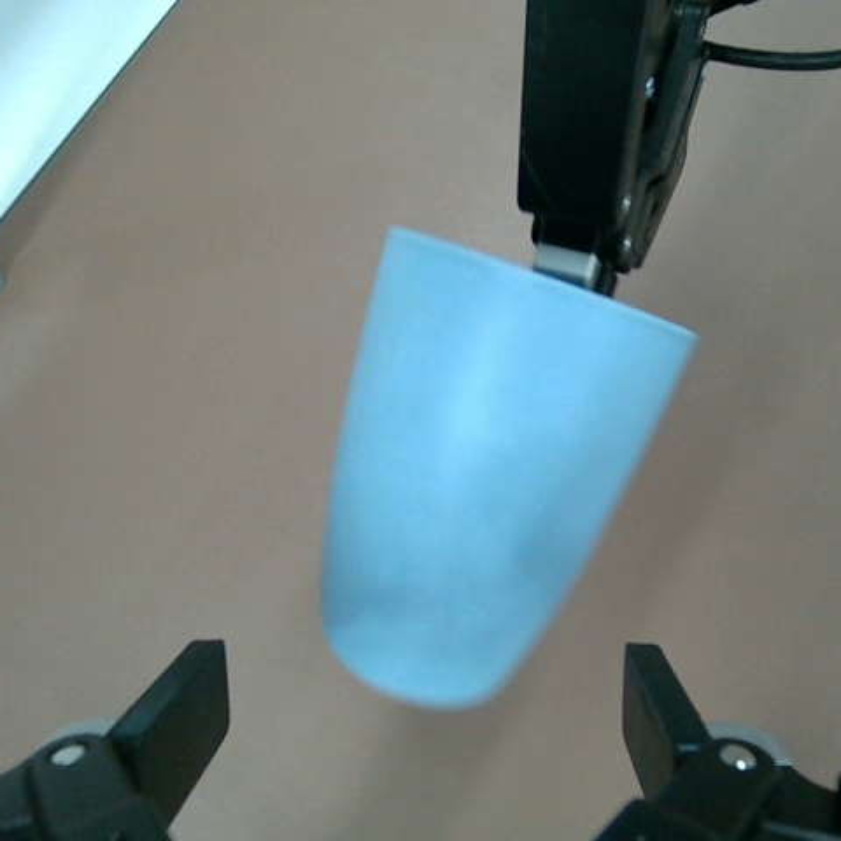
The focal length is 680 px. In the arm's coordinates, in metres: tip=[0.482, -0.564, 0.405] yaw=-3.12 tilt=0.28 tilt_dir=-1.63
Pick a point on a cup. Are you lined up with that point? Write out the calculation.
Cup: at (510, 389)
Where the gripper would land: (433, 654)
Gap right in the image ≈ 0.025 m
Gap up in the image ≈ 0.076 m
Image right, in the arm's axes = (cos(yaw), sin(yaw)) = (cos(-3.12), sin(-3.12)) = (-1.000, -0.022)
Image up, in the arm's axes = (-sin(yaw), cos(yaw)) = (0.022, -1.000)
Move = gap right · image right + gap up · image up = 0.025 · (-1.000, -0.022) + 0.076 · (0.022, -1.000) = (-0.023, -0.077) m
New position = tip + move = (0.482, -0.564) + (-0.023, -0.077) = (0.459, -0.641) m
Distance to move = √((-0.023)² + (-0.077)²) = 0.080 m
Lined up (within 0.02 m)? 0.080 ≥ 0.02, so no
